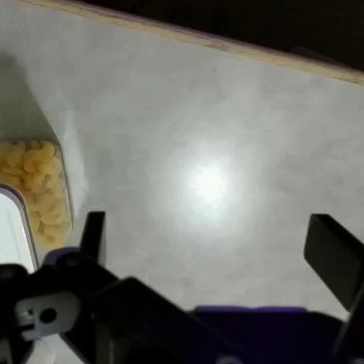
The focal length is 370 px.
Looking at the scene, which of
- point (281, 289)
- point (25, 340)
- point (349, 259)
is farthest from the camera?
point (281, 289)

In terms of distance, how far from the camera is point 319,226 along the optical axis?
0.15 metres

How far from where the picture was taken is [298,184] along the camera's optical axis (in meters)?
0.50

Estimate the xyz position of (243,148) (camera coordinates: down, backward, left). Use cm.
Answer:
(-4.3, -48.2, -7.7)

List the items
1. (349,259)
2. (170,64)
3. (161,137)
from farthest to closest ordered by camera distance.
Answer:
(161,137) → (170,64) → (349,259)

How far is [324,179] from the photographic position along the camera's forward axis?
500 millimetres

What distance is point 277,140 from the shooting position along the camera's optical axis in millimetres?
476

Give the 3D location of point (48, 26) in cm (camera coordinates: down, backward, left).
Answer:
(-17.8, -41.0, 15.2)

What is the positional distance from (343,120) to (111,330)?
1.446 feet

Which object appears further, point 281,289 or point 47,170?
point 281,289

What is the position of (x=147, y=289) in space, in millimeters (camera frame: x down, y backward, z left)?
(27, -93, 9)

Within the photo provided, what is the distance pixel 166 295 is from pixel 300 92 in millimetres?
357

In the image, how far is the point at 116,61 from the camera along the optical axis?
0.43 metres

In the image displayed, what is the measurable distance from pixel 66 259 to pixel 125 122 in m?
0.37

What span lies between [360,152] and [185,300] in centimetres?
33.1

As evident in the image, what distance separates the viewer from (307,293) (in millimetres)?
585

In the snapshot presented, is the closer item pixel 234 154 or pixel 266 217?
pixel 234 154

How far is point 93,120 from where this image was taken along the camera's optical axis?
0.46 metres

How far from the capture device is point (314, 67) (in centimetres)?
43.3

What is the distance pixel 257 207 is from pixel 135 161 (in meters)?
0.18

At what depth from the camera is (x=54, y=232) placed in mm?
464

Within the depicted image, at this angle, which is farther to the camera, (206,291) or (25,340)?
(206,291)

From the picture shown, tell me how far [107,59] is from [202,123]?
13.8 cm
